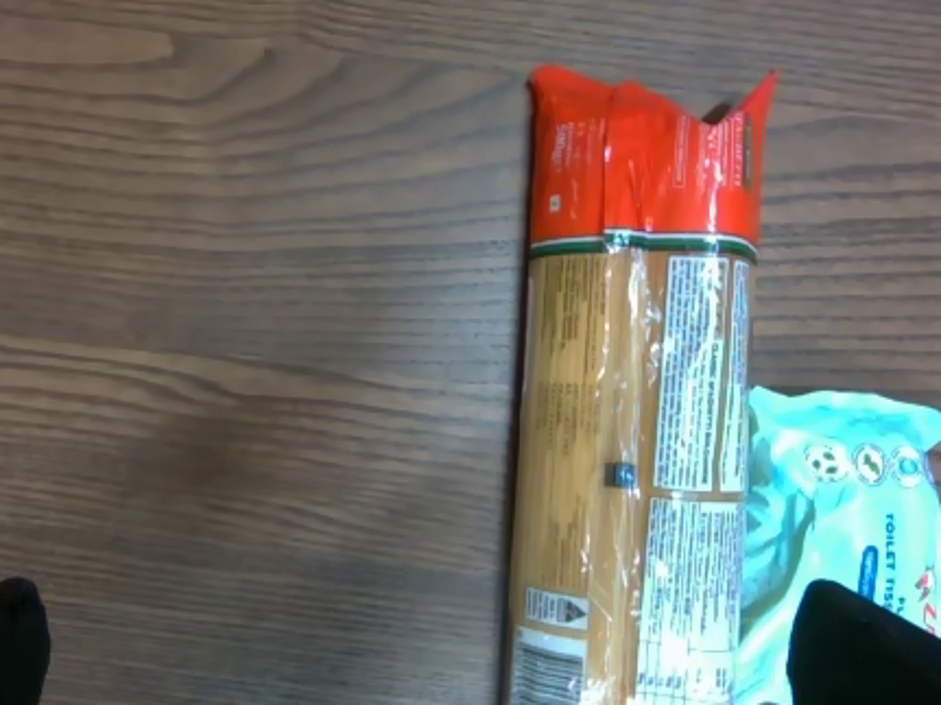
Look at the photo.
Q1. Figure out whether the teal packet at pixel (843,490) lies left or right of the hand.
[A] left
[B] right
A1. [B] right

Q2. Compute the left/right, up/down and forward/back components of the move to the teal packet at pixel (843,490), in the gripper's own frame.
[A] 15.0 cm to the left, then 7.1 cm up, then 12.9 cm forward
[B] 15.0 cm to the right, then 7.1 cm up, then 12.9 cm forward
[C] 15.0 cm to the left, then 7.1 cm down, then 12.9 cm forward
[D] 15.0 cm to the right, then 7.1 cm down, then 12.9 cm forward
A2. [D] 15.0 cm to the right, then 7.1 cm down, then 12.9 cm forward

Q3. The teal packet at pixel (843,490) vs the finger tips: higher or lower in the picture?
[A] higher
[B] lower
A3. [A] higher

